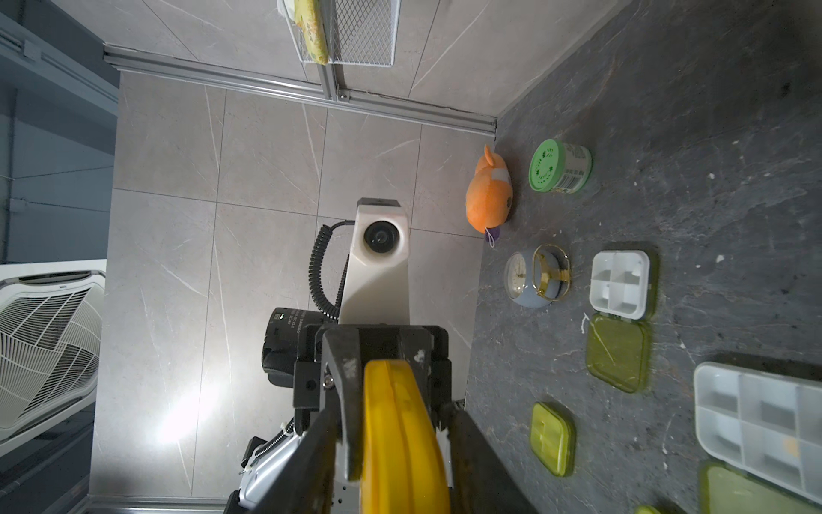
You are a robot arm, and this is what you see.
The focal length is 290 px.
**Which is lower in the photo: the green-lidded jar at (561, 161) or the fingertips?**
The fingertips.

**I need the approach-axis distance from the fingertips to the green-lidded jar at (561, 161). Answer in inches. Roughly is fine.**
13 in.

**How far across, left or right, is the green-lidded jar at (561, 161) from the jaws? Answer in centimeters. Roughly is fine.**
Right: 22 cm.

